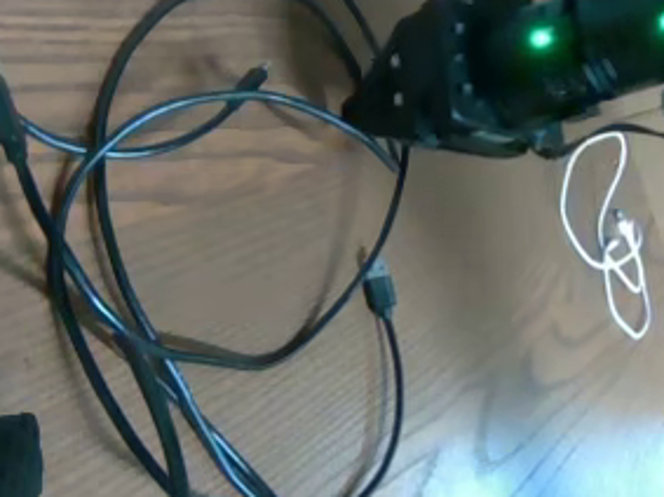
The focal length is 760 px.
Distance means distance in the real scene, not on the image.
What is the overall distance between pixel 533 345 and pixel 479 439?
0.398 feet

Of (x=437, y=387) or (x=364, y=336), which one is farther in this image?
(x=437, y=387)

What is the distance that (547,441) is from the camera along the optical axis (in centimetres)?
57.7

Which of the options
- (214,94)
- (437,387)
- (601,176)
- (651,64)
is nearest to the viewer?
(651,64)

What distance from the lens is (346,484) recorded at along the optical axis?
39.3 centimetres

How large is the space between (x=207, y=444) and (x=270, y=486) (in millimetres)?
43

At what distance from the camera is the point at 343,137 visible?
456 millimetres

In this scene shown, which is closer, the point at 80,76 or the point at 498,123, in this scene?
the point at 80,76

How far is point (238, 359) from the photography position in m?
0.352

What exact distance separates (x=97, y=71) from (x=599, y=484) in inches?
20.42

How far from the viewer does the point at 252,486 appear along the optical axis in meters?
0.341

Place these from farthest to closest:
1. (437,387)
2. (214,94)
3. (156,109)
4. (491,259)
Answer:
1. (491,259)
2. (437,387)
3. (214,94)
4. (156,109)

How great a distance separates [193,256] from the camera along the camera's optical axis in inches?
13.59

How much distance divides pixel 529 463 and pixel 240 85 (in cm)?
33.8

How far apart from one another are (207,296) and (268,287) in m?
0.040

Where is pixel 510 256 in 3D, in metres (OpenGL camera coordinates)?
(0.141, -0.006, -0.597)

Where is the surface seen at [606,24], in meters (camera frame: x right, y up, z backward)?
(0.118, 0.096, -0.314)

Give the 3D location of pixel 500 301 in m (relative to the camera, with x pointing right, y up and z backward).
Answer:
(0.127, -0.039, -0.570)

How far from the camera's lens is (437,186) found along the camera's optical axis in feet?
1.741

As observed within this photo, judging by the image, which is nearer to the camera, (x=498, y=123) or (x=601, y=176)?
(x=498, y=123)

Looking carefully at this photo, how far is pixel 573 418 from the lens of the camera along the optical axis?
0.619 meters

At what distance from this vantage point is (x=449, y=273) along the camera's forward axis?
519 millimetres

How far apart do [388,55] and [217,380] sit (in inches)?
7.25
